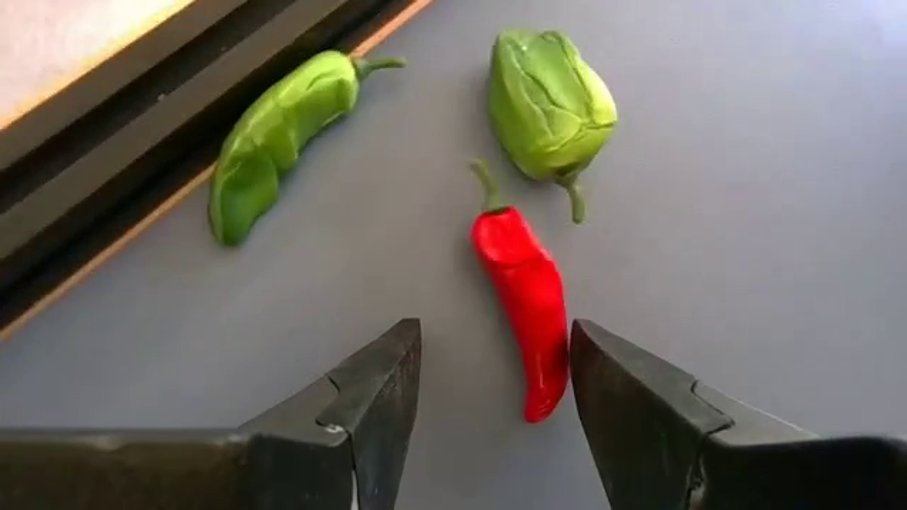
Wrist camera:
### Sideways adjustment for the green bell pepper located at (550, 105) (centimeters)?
Right by 1.2 cm

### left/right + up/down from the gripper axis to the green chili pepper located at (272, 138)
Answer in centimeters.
Left by 5.1 cm, up by 4.6 cm

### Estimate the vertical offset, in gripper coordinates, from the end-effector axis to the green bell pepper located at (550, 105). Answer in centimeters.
Up by 5.3 cm

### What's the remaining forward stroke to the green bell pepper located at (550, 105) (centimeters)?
1.9 cm

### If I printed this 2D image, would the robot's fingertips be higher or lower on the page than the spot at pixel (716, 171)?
Lower

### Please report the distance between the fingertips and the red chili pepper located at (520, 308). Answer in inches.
0.4 in

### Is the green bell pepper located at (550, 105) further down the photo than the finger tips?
No

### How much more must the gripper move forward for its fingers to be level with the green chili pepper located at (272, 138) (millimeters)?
7 mm

